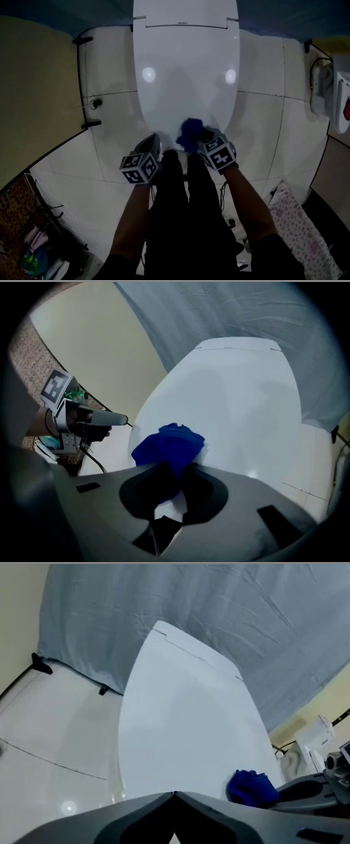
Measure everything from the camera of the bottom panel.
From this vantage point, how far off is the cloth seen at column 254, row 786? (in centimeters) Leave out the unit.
15.1
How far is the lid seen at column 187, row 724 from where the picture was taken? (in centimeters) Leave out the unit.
21.6
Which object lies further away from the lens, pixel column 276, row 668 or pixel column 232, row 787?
pixel column 276, row 668
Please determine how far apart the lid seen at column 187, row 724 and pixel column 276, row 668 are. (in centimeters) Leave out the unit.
83.1
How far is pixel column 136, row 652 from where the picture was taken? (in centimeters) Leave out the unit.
68.7
